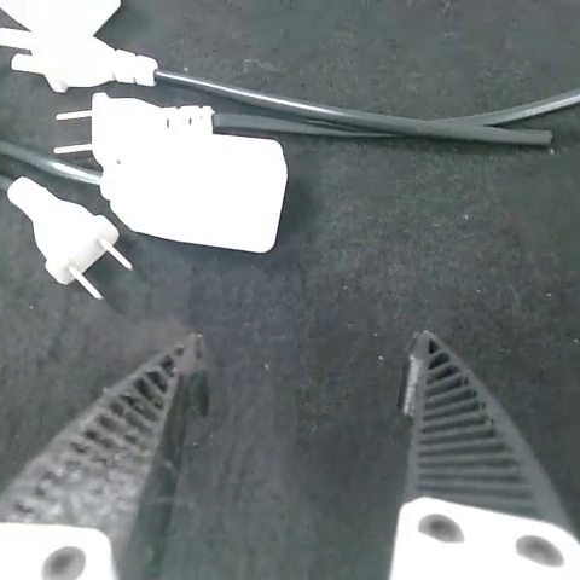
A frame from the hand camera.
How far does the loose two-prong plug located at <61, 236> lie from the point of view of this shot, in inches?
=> 6.8 inches
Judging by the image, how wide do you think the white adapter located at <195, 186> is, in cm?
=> 3.3 centimetres
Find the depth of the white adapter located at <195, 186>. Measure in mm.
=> 164 millimetres
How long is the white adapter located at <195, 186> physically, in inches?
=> 2.3 inches
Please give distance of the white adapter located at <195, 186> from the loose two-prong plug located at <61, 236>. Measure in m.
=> 0.046 metres
